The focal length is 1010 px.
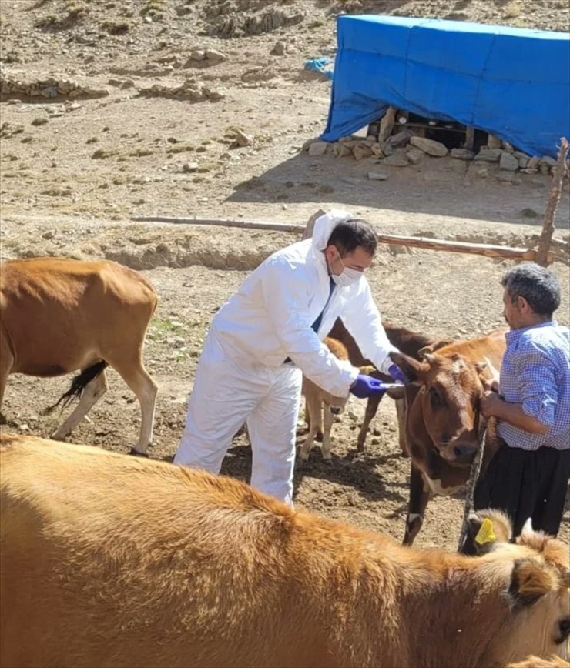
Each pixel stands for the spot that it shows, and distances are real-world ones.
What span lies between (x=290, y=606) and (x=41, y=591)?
3.05ft

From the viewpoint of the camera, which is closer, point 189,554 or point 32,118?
point 189,554

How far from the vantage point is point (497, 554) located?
159 inches

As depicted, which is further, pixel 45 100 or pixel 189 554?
pixel 45 100

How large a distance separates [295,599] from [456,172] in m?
16.3

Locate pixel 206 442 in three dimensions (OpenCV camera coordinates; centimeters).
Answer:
(-49, 68, 624)

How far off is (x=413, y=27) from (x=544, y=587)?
17586 millimetres

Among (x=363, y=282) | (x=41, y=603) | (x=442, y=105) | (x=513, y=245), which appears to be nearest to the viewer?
(x=41, y=603)

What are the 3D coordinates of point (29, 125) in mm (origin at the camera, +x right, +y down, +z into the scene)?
(-5831, -4775, 22953)

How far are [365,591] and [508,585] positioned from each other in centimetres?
55

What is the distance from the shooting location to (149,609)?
375 cm

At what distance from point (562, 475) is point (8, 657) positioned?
3.16 metres

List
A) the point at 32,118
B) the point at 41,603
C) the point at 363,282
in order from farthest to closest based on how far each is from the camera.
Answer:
the point at 32,118 → the point at 363,282 → the point at 41,603

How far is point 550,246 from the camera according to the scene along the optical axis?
12.1 metres

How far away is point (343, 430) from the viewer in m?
9.63

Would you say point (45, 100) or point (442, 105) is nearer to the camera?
point (442, 105)

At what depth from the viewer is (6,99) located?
25.4m

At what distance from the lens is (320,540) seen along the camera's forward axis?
13.1ft

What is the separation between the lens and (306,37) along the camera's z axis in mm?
27359

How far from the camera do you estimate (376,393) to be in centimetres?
570

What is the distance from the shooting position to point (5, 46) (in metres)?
30.2

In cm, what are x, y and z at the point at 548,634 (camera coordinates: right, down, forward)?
(101, 115, 386)

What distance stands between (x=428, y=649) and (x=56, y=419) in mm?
5970
